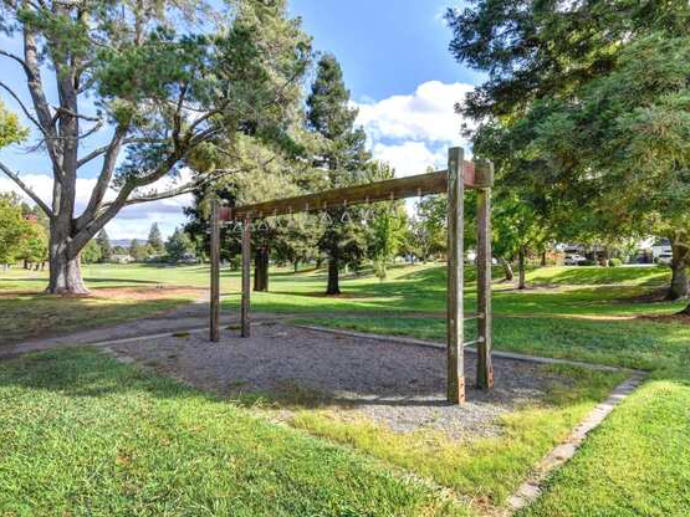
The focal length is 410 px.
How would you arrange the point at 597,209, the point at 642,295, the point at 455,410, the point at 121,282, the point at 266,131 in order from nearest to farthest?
the point at 455,410, the point at 597,209, the point at 266,131, the point at 642,295, the point at 121,282

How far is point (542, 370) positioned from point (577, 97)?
6.94 meters

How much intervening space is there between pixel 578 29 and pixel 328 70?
44.1 feet

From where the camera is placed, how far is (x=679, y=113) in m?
5.92

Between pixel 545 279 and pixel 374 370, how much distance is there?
23.8m

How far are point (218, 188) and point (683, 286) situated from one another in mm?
18011

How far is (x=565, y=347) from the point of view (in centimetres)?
615

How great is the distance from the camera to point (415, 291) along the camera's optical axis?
2444cm

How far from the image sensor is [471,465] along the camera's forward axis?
2.65 metres

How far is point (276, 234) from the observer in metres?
18.0

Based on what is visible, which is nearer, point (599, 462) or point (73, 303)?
point (599, 462)

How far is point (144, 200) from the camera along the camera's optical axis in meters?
14.8

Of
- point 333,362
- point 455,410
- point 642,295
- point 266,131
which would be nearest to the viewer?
point 455,410

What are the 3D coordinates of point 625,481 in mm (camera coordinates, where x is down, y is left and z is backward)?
(1334, -1678, -2438)

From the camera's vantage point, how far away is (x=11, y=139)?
1864 centimetres

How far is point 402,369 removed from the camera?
16.5 ft

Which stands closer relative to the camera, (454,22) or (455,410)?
(455,410)

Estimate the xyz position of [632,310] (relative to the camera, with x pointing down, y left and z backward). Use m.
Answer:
(1.49, -8.30, -11.80)

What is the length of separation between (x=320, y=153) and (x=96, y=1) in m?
9.83

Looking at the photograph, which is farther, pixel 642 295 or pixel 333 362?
pixel 642 295

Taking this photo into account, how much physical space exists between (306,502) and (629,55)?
26.7 feet

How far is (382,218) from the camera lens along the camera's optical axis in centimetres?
2053

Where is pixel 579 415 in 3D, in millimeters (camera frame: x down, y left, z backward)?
(1339, -1998, -3468)
